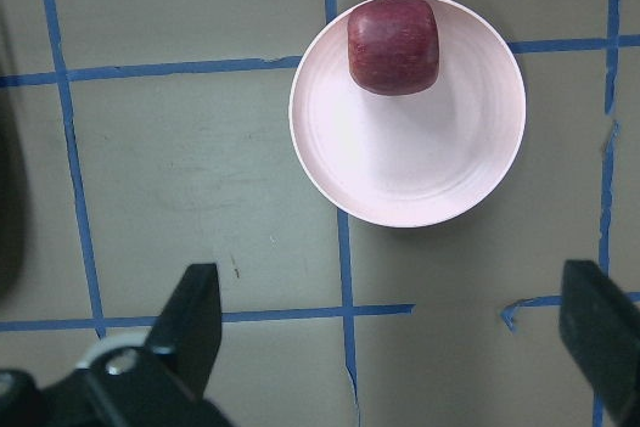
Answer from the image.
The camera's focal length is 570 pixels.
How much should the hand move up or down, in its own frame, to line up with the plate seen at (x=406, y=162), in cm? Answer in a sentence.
In gripper coordinates, the vertical correction needed to align with the plate seen at (x=406, y=162) is 5.3 centimeters down.
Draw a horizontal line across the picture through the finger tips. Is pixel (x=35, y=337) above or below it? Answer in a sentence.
In the picture, pixel (x=35, y=337) is below the finger tips.
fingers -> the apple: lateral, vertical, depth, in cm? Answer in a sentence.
Using the gripper's own axes, the move from the fingertips to the apple is 1.3 centimeters to the right, 6.3 centimeters up and 26.7 centimeters forward.
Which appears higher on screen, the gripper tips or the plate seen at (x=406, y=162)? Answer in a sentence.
The plate seen at (x=406, y=162) is higher in the picture.
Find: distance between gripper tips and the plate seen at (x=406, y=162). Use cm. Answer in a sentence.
The separation between the fingertips and the plate measures 34.6 centimeters.
